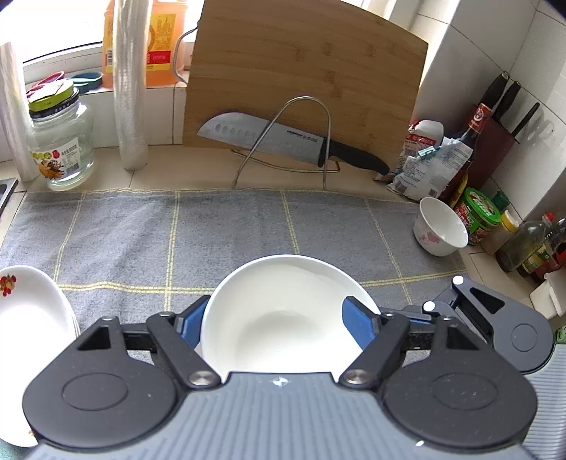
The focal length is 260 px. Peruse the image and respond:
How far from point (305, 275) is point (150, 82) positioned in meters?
0.377

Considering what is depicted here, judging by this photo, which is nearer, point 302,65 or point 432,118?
point 302,65

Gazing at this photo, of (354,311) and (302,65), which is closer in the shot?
(354,311)

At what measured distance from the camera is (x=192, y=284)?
0.886ft

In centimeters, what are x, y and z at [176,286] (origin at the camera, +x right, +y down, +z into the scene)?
(-11.0, 5.3, 26.4)

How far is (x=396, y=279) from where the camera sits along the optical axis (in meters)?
0.343

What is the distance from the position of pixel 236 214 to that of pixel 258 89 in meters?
0.172

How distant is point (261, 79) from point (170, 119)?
0.570 ft

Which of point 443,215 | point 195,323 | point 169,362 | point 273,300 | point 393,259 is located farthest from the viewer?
point 443,215

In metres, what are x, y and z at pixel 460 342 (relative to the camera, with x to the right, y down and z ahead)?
(0.066, 0.038, 0.073)

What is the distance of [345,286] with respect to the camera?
0.152 meters

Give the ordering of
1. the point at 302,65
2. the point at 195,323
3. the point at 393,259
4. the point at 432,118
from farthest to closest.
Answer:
the point at 432,118
the point at 393,259
the point at 302,65
the point at 195,323

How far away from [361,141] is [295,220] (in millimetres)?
169

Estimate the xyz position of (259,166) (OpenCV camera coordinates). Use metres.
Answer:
(-0.033, -0.115, 0.420)

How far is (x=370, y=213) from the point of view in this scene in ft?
1.370

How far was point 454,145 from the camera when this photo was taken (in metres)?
0.390

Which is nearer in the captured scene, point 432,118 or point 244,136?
point 244,136

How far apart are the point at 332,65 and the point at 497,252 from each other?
20.68 inches

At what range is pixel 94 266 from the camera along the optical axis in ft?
0.801

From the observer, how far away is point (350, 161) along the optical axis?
15.05 inches

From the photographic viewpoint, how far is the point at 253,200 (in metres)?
0.365

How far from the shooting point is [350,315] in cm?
12.8

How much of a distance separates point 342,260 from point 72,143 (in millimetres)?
408
